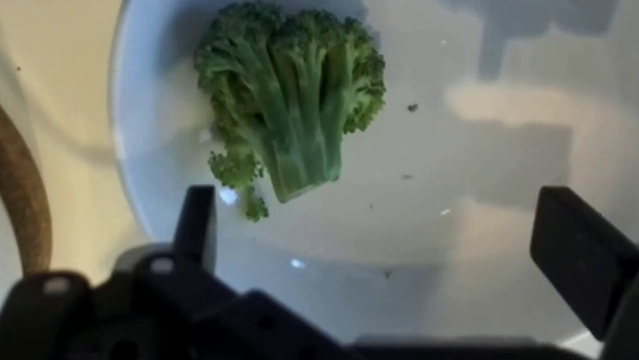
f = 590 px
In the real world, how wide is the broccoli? 2.3 inches
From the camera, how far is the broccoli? 7.3 inches
